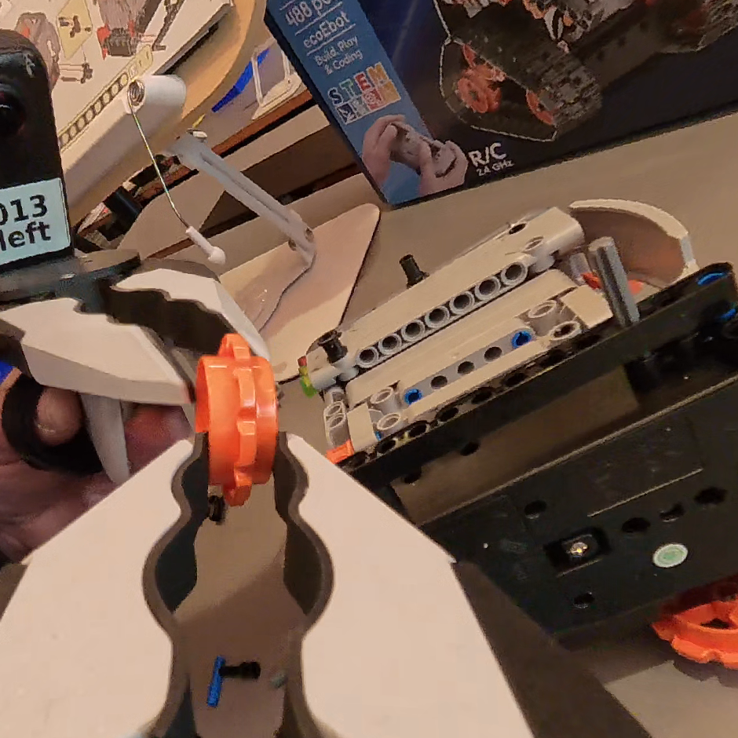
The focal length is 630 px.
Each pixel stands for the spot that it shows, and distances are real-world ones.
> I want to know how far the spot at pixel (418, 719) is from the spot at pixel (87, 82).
406 mm
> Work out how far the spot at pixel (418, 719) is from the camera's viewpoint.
67 mm
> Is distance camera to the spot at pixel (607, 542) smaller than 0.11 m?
no
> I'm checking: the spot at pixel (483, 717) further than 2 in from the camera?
yes
